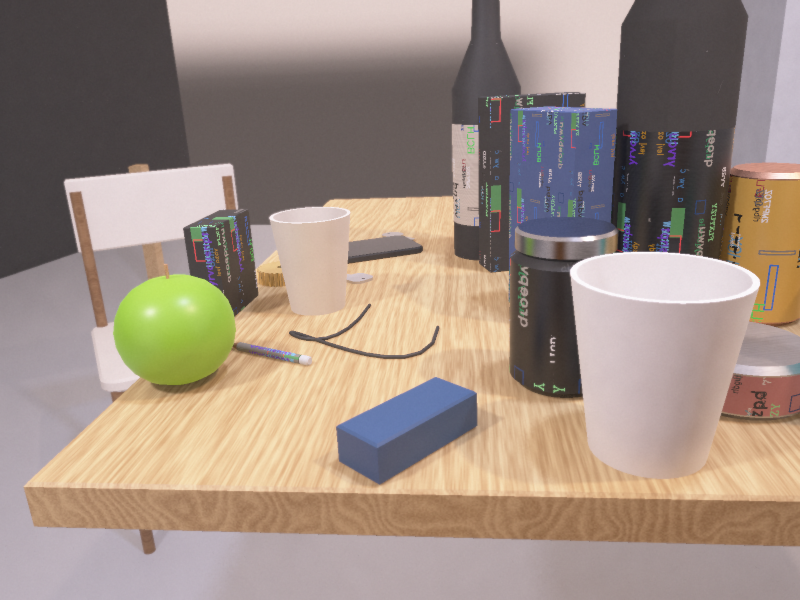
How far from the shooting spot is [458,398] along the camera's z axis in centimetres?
38.0

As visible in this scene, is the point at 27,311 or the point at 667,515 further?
the point at 27,311

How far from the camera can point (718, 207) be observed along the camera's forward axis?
0.504 m

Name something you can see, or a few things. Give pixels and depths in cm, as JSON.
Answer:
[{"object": "jar", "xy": [550, 300], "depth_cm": 40.2}, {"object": "cup", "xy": [657, 355], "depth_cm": 30.8}]

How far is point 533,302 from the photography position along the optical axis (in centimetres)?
41.0

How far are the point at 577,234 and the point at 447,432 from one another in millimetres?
142

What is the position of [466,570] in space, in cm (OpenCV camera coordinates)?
(14.9, 60.8, 147.6)

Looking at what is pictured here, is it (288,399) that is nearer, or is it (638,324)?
(638,324)

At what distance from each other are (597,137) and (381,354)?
0.230 meters

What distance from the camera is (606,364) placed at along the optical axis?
327mm

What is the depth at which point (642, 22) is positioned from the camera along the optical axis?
18.69 inches

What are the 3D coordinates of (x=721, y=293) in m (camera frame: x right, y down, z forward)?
(0.172, -0.003, 0.351)

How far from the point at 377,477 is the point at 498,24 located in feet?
1.743

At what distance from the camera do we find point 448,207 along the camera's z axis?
1055mm

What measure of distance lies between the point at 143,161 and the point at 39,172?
3.298ft

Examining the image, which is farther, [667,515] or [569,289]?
[569,289]

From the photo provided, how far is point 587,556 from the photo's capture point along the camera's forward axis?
59.09 inches

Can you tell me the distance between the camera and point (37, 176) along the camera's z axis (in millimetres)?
4207
